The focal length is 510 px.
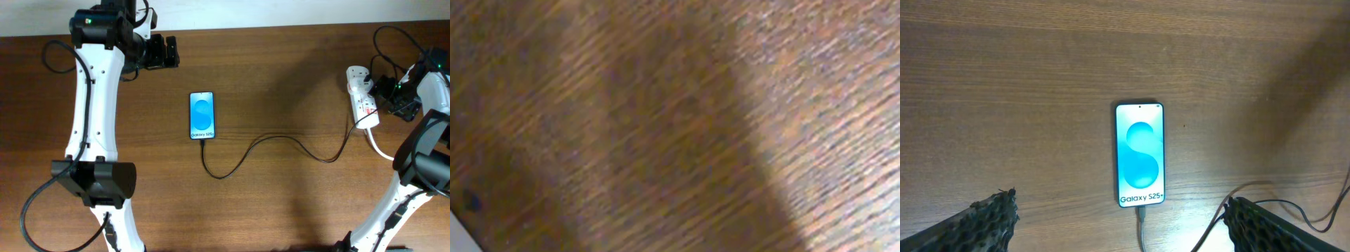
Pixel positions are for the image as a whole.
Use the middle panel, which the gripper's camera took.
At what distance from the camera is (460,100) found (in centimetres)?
10.5

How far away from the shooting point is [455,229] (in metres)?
0.10

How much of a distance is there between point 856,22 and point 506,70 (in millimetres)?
69

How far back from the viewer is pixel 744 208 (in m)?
0.11

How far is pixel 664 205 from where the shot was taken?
0.11 m

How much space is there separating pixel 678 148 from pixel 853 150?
0.111 feet

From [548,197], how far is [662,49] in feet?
0.13

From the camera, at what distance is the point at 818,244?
0.357 feet

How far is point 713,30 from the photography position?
102 millimetres

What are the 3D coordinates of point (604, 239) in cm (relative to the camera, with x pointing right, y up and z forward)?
(-1.6, -2.5, 11.1)

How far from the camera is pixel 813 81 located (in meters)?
0.10

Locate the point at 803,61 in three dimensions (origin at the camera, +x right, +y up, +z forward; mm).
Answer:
(24, 12, 102)

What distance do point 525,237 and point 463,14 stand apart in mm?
50

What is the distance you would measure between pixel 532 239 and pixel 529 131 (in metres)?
0.03

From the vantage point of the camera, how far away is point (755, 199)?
0.353ft

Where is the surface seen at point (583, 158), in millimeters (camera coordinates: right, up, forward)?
(-20, -7, 107)

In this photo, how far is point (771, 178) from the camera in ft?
0.35
